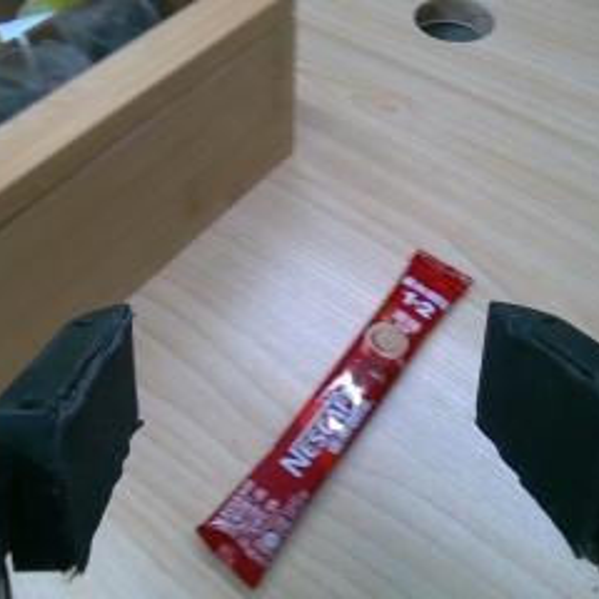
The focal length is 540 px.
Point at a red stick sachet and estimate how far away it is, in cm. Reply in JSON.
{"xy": [245, 530], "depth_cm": 17.8}
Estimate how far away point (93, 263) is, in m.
0.21
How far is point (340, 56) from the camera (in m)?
0.33
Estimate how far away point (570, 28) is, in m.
0.33
